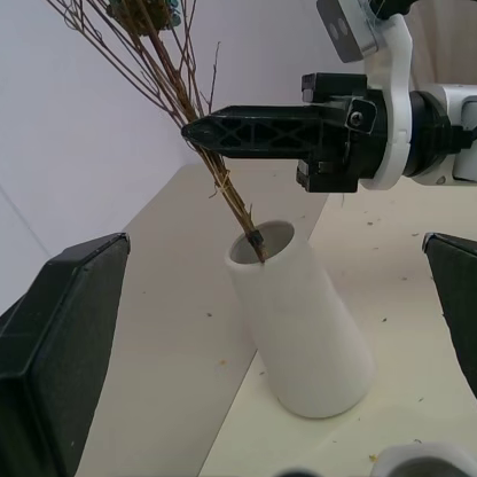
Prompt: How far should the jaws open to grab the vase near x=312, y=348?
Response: approximately 0.068m

